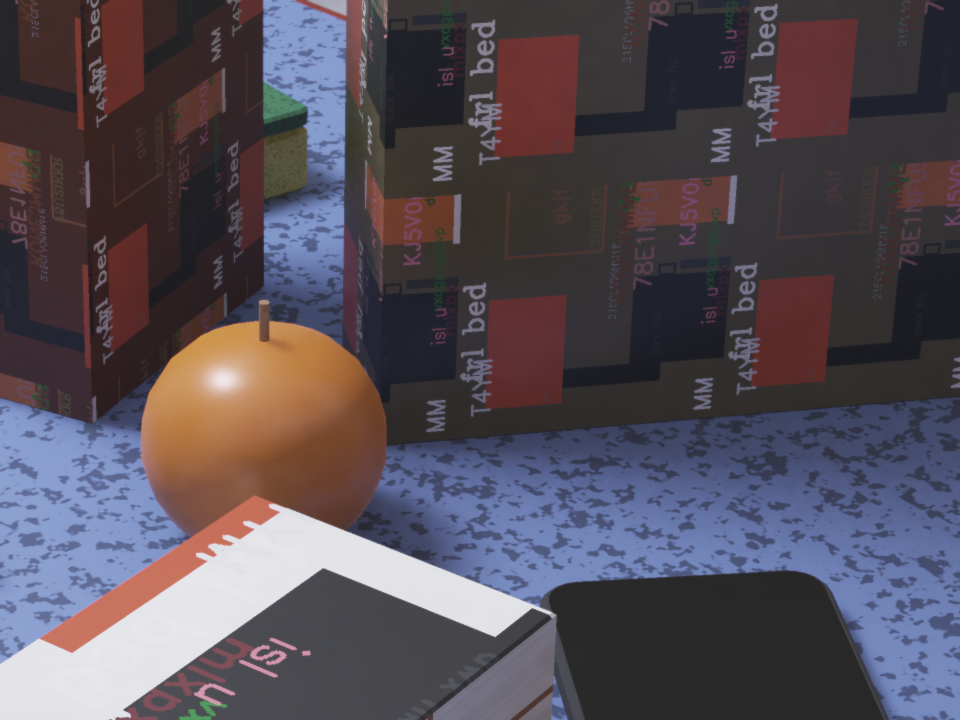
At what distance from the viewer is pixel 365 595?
2.363 ft

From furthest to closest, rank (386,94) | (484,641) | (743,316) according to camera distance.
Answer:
1. (743,316)
2. (386,94)
3. (484,641)

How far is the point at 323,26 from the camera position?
1.101m

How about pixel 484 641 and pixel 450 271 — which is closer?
pixel 484 641

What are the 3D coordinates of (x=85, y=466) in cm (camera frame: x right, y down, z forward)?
(-10.2, 2.7, 84.0)

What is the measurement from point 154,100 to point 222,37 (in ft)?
0.116

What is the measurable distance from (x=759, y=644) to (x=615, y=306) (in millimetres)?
122

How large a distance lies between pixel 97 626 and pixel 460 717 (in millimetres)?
82

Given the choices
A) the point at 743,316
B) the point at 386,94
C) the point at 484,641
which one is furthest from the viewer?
the point at 743,316

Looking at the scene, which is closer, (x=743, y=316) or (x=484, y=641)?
(x=484, y=641)

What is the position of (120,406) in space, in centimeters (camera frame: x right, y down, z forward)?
(-9.6, 1.2, 86.8)

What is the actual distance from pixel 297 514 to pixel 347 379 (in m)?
0.047

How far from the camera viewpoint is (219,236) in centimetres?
89.8

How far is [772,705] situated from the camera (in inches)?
29.10

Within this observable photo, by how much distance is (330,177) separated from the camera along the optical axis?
0.997 m

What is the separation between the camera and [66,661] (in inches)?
27.32

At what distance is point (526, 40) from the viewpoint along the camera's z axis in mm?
806

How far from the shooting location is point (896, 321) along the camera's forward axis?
869 mm

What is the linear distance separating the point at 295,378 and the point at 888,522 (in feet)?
0.527

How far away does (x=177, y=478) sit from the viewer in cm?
77.8

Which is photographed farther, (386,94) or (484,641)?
(386,94)

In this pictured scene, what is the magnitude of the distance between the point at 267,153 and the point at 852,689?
30.3 centimetres

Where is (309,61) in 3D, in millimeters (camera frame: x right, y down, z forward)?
(-56, -98, 1075)
